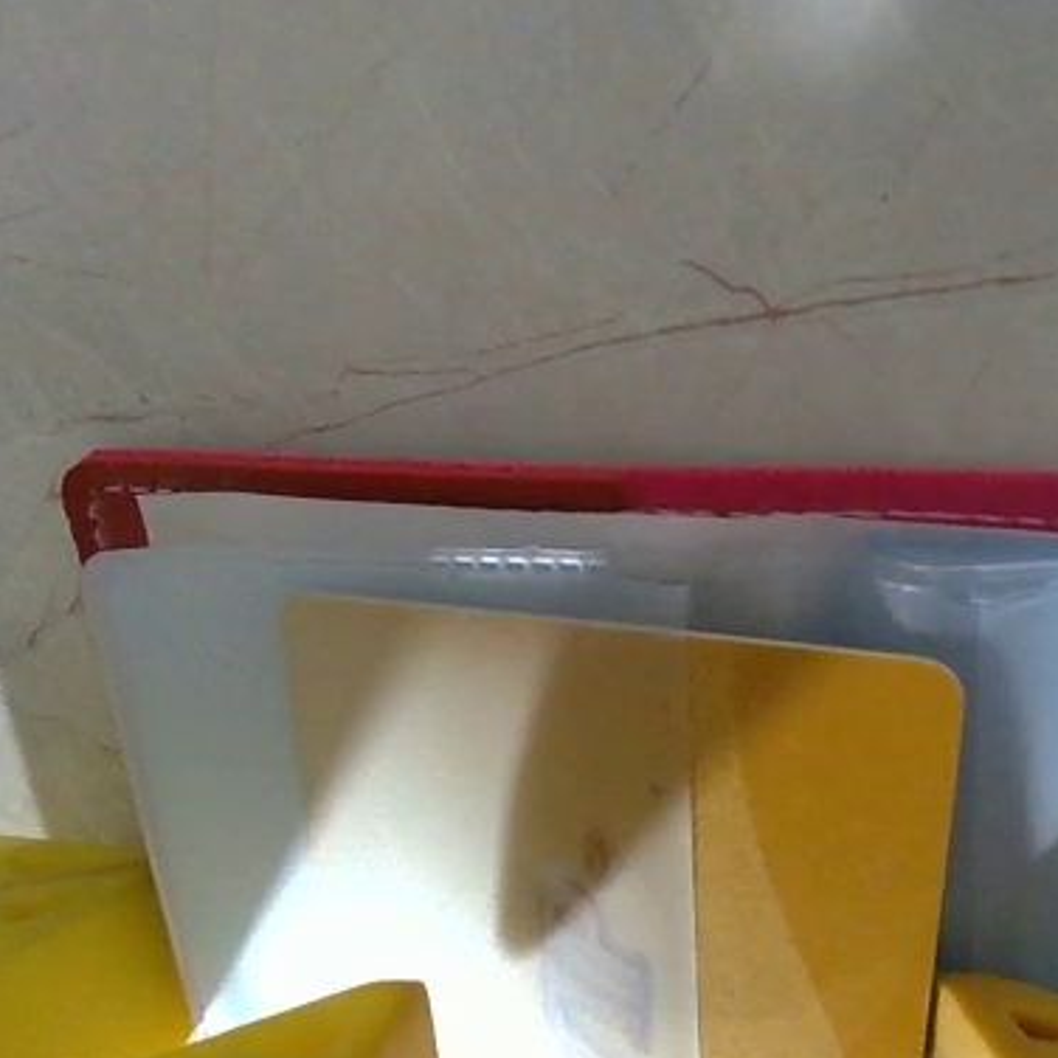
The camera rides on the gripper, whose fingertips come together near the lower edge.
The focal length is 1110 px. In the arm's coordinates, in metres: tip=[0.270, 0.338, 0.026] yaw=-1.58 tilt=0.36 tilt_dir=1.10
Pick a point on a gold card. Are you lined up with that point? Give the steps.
Gold card: pixel (808, 845)
Going straight down, the gripper lands at: (676, 1030)
Offset right in the image ~ 0.011 m
Offset up in the image ~ 0.021 m
Image right, in the arm's axes = (cos(yaw), sin(yaw)) = (cos(-1.58), sin(-1.58)) = (-0.009, -1.000)
Image up, in the arm's axes = (-sin(yaw), cos(yaw)) = (1.000, -0.009)
Move = offset right * image right + offset up * image up = 0.011 * (-0.009, -1.000) + 0.021 * (1.000, -0.009) = (0.021, -0.011) m
New position = tip + move = (0.270, 0.338) + (0.021, -0.011) = (0.291, 0.327) m
Length of the move = sqrt(0.021**2 + (-0.011)**2) = 0.024 m
Lined up (within 0.02 m)? 0.024 >= 0.02, so no
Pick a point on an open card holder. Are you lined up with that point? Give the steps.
Open card holder: pixel (696, 488)
Going straight down, the gripper lands at: (676, 1030)
Offset right in the image ~ 0.000 m
Offset up in the image ~ 0.046 m
Image right, in the arm's axes = (cos(yaw), sin(yaw)) = (cos(-1.58), sin(-1.58)) = (-0.009, -1.000)
Image up, in the arm's axes = (-sin(yaw), cos(yaw)) = (1.000, -0.009)
Move = offset right * image right + offset up * image up = 0.000 * (-0.009, -1.000) + 0.046 * (1.000, -0.009) = (0.046, 0.000) m
New position = tip + move = (0.270, 0.338) + (0.046, 0.000) = (0.316, 0.338) m
Length of the move = sqrt(0.046**2 + 0.000**2) = 0.046 m
Lined up (within 0.02 m)? 0.046 >= 0.02, so no
